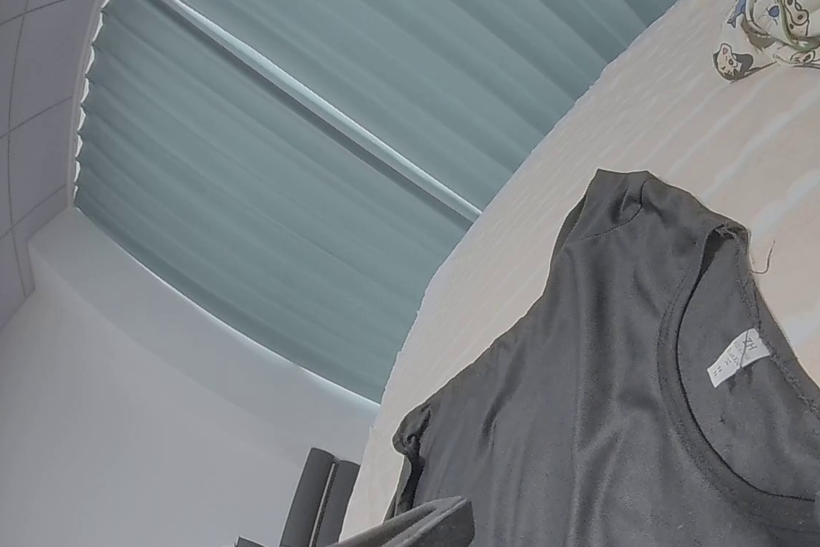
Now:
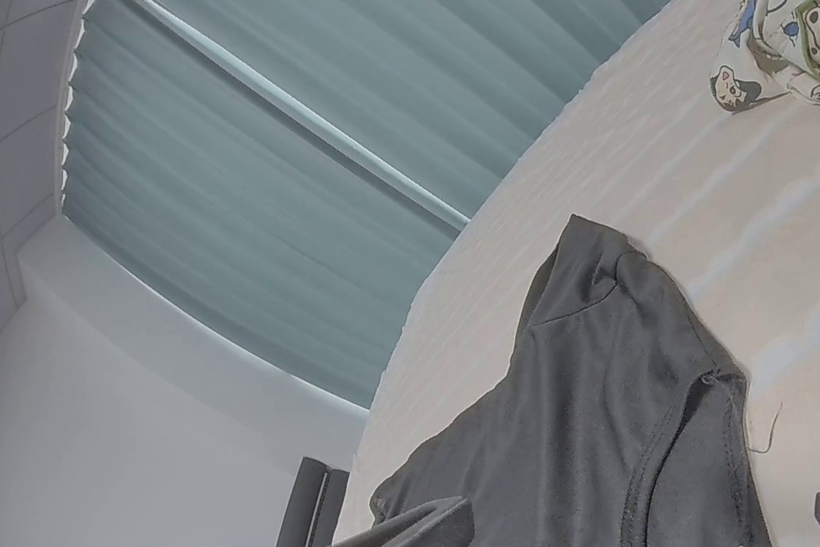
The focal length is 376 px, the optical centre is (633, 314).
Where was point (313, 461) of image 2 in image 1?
[321, 452]
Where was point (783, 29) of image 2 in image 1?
[768, 12]
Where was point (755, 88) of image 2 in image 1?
[748, 59]
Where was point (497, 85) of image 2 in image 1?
[510, 82]
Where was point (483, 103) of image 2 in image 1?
[497, 99]
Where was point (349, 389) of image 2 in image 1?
[358, 382]
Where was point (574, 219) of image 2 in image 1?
[600, 172]
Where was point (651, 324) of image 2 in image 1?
[672, 223]
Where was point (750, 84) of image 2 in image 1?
[744, 56]
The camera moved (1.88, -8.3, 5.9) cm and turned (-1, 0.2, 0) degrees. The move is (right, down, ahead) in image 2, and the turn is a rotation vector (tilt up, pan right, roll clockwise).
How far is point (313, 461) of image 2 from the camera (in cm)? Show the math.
Match in image 1: (321, 452)
Lens distortion: too large to triangulate
Depth ≈ 166.5 cm
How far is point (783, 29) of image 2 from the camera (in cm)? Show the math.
Match in image 1: (768, 12)
Lens distortion: too large to triangulate
Depth ≈ 20.8 cm
